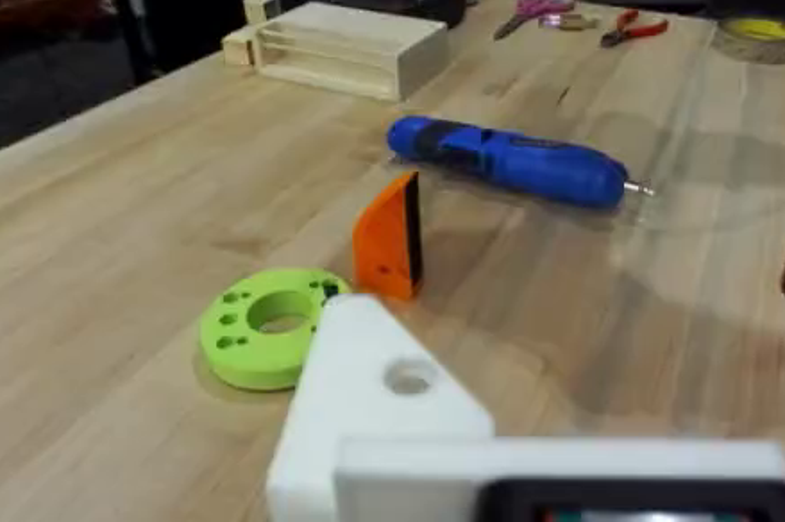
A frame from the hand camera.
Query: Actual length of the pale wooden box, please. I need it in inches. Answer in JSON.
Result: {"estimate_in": 8.3}
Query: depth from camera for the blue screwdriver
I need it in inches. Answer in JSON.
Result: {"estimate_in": 20.1}
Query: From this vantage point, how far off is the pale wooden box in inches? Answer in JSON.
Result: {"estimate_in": 26.9}
